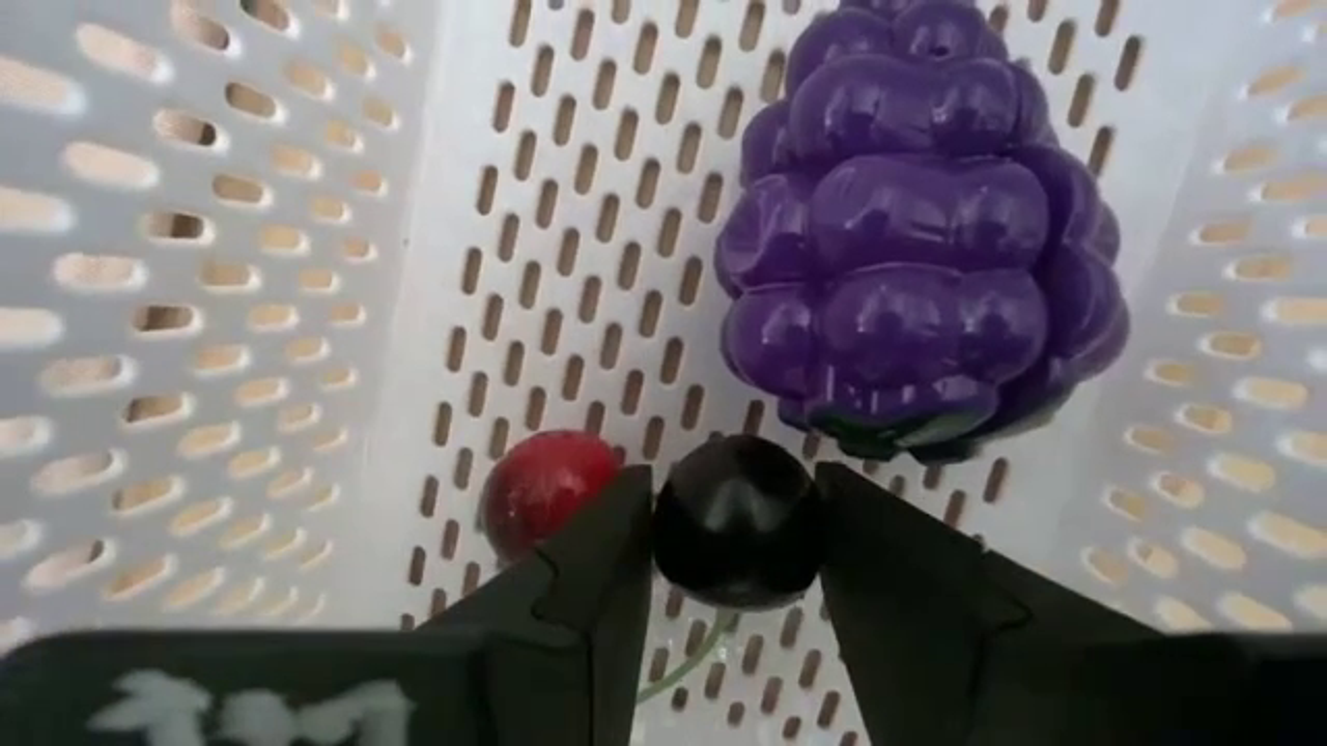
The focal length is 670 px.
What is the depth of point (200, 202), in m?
0.094
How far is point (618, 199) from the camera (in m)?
0.121
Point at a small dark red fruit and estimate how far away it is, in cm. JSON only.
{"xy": [544, 494], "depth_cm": 10.6}
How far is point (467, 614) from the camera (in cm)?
6.1
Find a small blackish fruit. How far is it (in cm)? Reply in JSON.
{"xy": [739, 517], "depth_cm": 9.4}
